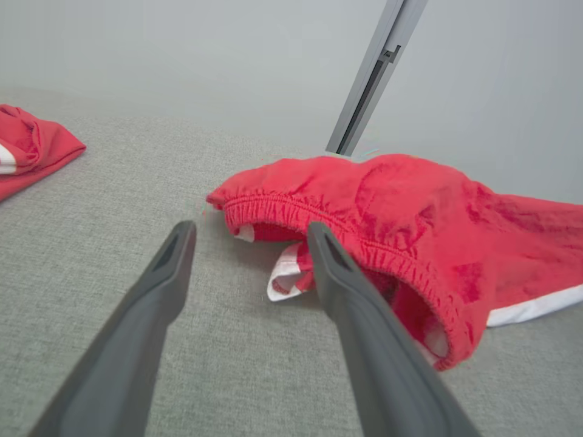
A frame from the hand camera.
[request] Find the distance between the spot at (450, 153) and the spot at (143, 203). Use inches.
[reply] 30.5
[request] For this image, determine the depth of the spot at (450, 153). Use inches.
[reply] 30.6
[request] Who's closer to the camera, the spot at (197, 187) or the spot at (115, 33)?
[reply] spot at (197, 187)
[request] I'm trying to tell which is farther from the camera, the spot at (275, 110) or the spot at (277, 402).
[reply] spot at (275, 110)
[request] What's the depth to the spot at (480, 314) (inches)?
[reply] 7.4
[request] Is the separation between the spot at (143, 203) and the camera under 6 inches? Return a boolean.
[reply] false
